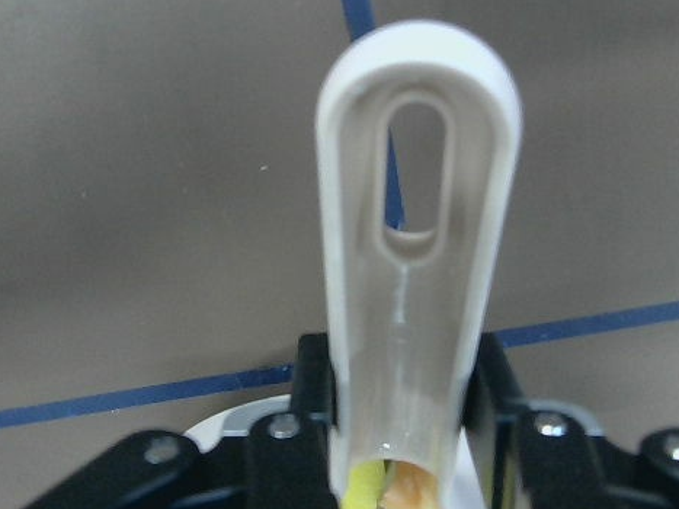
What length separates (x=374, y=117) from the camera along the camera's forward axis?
11.9 centimetres

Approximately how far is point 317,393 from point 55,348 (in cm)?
21.5

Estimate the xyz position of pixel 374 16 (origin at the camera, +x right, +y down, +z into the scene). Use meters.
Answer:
(0.013, -0.085, 0.237)

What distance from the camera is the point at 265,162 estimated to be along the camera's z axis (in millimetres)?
262

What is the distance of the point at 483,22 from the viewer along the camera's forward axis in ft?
0.783

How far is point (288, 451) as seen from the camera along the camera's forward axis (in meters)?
0.101

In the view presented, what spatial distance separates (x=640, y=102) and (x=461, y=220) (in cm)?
16.0

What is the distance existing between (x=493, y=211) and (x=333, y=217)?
0.094 feet

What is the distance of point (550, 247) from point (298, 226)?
0.105 m

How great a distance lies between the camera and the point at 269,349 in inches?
11.88

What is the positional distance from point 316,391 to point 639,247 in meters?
0.203

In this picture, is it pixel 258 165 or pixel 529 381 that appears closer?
pixel 258 165

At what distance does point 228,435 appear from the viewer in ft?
0.378

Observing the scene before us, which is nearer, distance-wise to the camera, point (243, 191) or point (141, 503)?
point (141, 503)

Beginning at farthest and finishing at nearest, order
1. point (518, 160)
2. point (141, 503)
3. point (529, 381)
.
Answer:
point (529, 381) > point (518, 160) > point (141, 503)

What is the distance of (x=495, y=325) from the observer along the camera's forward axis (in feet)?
0.975

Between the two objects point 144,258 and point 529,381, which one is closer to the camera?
point 144,258

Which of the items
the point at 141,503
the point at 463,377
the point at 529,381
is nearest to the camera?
the point at 141,503

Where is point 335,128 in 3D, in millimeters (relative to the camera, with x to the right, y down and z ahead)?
(-1, -21, 109)

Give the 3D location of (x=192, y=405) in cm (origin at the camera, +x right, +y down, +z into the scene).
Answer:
(-6.8, 6.9, 31.6)

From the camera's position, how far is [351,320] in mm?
143

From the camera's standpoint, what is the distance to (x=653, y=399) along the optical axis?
0.317m

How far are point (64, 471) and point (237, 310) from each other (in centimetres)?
12.6
